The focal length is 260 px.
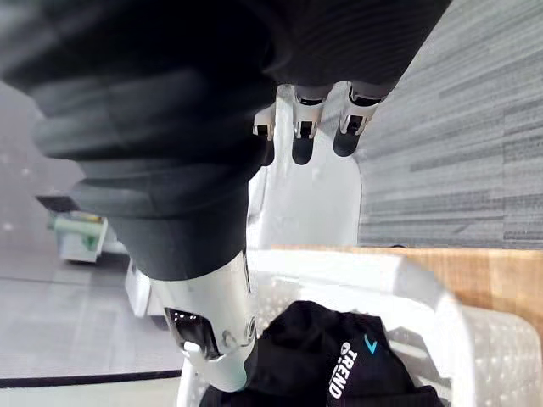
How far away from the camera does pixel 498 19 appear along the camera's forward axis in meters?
0.66

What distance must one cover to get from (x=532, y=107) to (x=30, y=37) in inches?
34.01

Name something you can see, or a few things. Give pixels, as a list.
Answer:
- black garment (339,355)

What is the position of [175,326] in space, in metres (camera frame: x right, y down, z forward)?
(-0.024, 0.031, 0.070)

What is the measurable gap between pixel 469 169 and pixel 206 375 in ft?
2.67

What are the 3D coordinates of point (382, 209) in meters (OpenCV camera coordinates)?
(0.399, -0.016, 0.873)

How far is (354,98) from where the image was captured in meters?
0.12

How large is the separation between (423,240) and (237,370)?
2.605 ft

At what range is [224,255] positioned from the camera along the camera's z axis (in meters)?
0.07

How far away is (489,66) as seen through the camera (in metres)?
0.67

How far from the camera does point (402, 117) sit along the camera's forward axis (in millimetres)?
868

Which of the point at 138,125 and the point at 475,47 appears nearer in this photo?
the point at 138,125

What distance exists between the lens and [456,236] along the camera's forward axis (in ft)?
2.17

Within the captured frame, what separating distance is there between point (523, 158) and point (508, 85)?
0.20 meters

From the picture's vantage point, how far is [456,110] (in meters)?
0.72

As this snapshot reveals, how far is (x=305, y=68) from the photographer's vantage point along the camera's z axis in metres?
0.06

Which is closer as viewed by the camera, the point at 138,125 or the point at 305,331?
the point at 138,125

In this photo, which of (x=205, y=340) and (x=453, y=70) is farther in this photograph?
(x=453, y=70)
